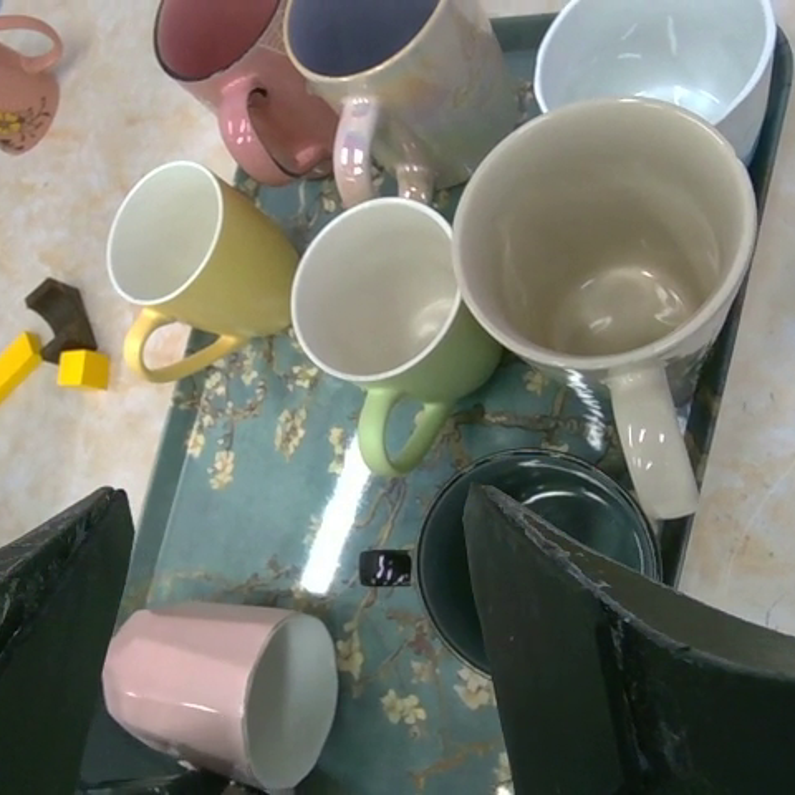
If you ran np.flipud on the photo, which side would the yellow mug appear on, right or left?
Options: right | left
left

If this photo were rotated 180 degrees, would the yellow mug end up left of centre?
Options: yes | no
no

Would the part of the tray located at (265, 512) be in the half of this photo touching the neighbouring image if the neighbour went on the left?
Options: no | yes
yes

